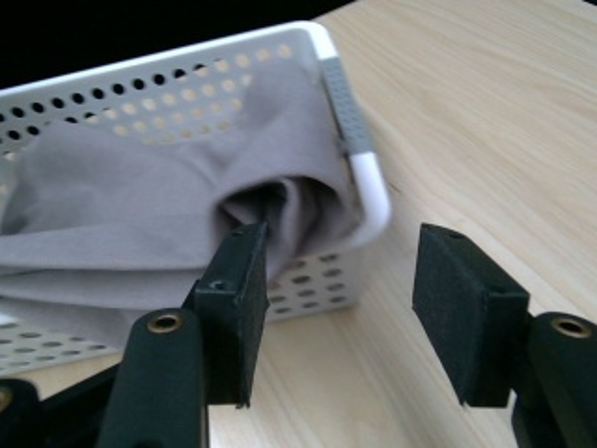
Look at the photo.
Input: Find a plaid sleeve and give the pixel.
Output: Plaid sleeve not found
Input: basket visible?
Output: Yes
